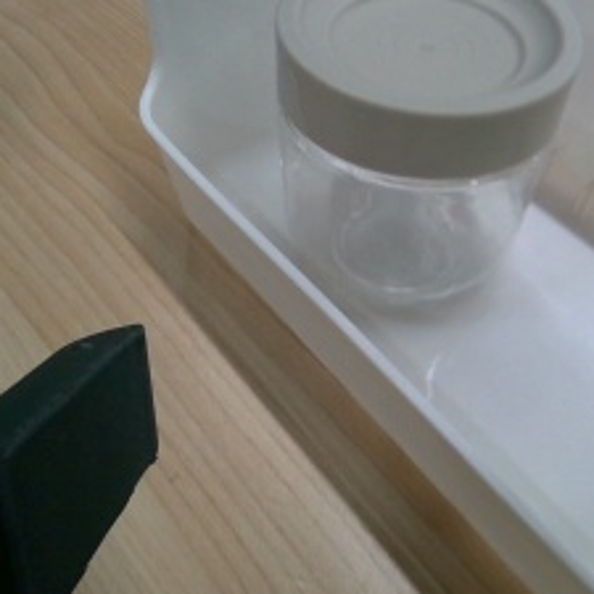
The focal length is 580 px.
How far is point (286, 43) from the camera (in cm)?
13.7
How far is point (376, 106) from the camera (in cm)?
12.7
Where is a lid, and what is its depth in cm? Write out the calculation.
Position in the image: (421, 83)
Opposite edges: (278, 89), (566, 89)
Size in pixels = 566 - 278 = 288 px
True size ≈ 7.0 cm
Depth = focal length * true size / size in pixels = 580 * 7.0 / 288 = 14.1 cm
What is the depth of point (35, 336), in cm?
19.2
